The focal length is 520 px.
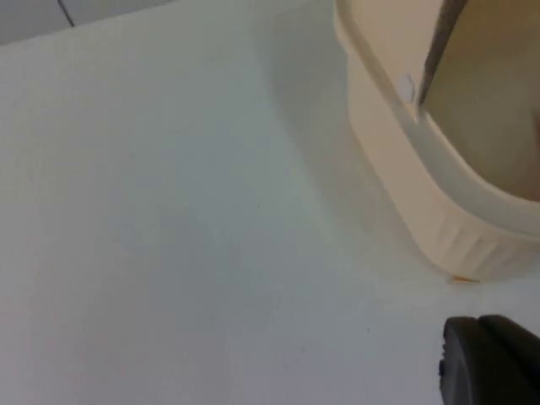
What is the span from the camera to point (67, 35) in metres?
0.571

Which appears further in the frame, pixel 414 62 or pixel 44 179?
pixel 44 179

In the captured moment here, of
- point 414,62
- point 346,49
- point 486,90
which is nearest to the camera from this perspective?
point 414,62

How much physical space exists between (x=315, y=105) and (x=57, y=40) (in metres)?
0.296

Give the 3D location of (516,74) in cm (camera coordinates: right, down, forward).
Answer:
(22.8, -12.8, 48.9)

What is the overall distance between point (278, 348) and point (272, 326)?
1.8cm

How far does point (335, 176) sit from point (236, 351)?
0.571 feet

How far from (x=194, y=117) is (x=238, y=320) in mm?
207

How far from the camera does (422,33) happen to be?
0.944 ft

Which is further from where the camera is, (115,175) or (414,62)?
(115,175)

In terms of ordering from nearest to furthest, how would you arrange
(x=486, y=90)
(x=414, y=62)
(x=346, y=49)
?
(x=414, y=62) → (x=346, y=49) → (x=486, y=90)

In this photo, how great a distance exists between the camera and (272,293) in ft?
1.386

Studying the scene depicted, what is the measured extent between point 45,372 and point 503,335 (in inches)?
15.60

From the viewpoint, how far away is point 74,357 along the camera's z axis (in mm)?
417

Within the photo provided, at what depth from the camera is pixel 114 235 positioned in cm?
46.0

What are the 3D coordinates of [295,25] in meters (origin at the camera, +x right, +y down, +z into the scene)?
(0.024, -0.196, 0.547)

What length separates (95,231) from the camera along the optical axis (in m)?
0.463

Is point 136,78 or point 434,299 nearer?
point 434,299

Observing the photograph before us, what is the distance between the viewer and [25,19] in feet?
1.809

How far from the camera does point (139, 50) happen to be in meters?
0.553

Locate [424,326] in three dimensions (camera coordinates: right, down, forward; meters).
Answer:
(0.116, 0.088, 0.399)

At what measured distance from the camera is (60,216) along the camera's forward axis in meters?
0.474

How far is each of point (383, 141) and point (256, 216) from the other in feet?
0.434
